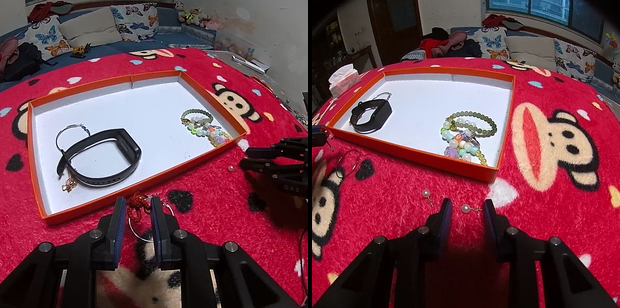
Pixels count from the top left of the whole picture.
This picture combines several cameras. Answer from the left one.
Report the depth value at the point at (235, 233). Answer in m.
Maybe 0.170 meters.
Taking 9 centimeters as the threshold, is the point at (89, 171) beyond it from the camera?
Yes.
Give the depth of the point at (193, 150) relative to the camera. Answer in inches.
Approximately 9.2 inches.
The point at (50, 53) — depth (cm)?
Depth: 104.1 centimeters.
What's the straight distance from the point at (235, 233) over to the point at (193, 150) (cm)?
Somewhere around 12.6 centimeters.
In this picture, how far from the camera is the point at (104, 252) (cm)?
Estimated at 6.4 centimeters.
